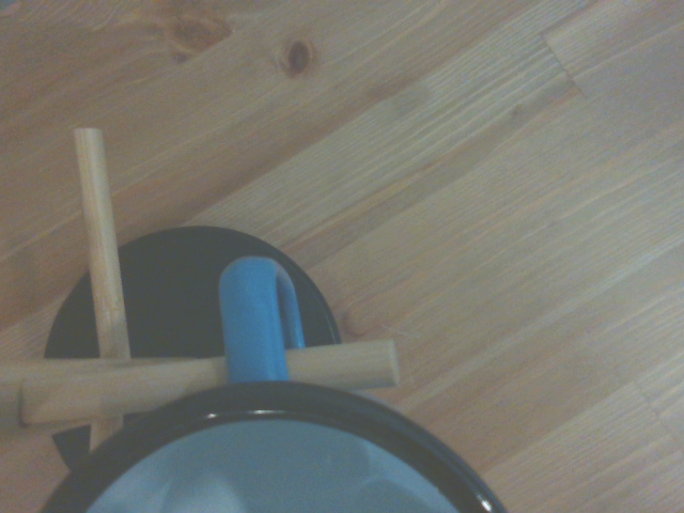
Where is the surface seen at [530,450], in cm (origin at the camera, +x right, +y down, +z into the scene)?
(9.9, 9.7, 33.8)

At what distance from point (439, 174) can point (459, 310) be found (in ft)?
0.249

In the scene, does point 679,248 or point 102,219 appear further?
point 679,248

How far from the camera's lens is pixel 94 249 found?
0.222 meters

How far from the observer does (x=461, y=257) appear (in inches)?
13.89

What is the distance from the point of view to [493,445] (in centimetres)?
33.9

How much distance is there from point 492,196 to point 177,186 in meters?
0.175

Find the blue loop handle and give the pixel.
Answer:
(255, 321)

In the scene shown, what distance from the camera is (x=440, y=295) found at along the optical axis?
350 mm

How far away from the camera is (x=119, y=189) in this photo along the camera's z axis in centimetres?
36.3

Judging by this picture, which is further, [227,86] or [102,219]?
[227,86]

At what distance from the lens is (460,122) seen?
14.30 inches

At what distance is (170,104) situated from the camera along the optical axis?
0.370m

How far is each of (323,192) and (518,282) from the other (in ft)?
0.385

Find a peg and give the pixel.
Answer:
(203, 379)

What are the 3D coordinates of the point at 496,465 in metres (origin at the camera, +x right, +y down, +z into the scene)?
(0.082, 0.105, 0.338)

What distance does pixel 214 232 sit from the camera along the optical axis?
347mm

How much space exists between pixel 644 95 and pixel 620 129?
0.024m

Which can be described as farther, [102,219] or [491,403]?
[491,403]
